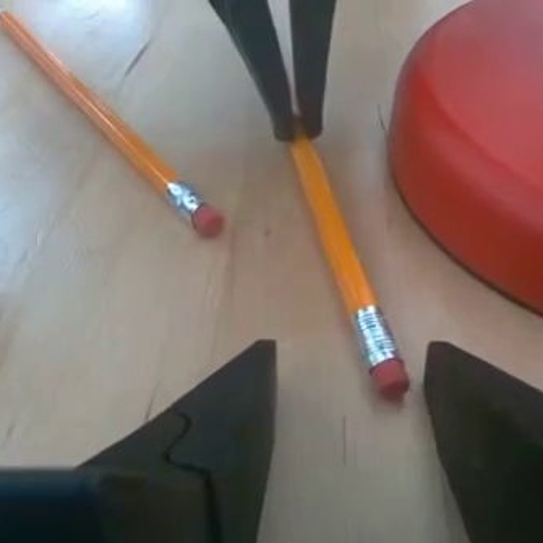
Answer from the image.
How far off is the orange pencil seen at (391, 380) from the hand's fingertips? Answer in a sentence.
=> The gap from the gripper tips to the orange pencil seen at (391, 380) is around 0.7 centimeters.
